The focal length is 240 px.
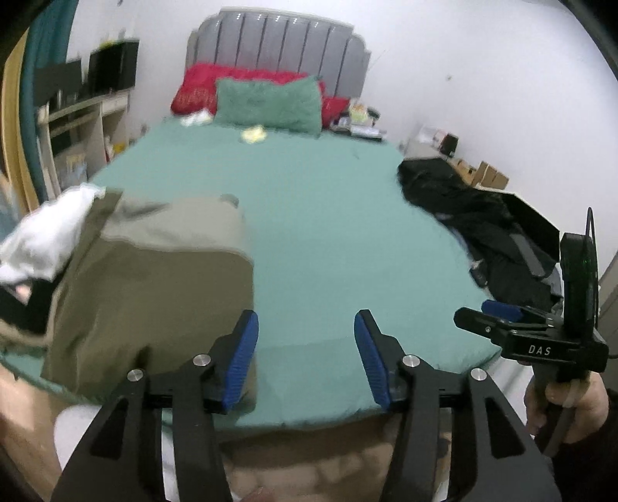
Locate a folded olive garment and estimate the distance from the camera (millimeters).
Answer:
(155, 278), 237 millimeters

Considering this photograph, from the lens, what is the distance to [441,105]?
75.60 inches

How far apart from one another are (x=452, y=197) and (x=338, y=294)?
546 millimetres

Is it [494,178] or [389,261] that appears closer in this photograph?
[389,261]

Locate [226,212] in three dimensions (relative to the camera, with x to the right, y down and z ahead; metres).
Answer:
(-0.132, -0.066, 0.373)

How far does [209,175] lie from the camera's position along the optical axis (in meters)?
0.656

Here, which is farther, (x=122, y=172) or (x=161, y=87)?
(x=161, y=87)

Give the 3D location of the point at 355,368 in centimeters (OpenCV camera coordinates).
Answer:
(6.8, 15.8, 29.4)

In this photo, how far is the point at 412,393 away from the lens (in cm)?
6.3

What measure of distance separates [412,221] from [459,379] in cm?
65.1

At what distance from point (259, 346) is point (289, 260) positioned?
184 millimetres

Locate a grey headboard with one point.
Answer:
(278, 43)

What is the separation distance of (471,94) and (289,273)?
2.853m

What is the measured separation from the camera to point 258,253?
1.443ft

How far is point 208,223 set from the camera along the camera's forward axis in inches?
13.28

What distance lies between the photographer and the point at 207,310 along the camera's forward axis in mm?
233

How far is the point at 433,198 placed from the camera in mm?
691

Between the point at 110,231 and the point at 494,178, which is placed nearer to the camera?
the point at 110,231

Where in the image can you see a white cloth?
[50, 232]

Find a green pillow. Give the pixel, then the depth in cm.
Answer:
(270, 102), 109.9 cm

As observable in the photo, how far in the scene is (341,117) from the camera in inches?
54.69
